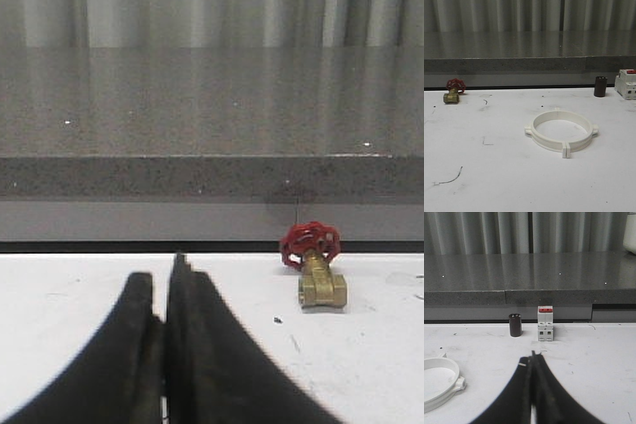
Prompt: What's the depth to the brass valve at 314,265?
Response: 51.5 centimetres.

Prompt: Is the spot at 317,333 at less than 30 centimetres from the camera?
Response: Nope.

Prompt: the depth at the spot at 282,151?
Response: 56.4 centimetres.

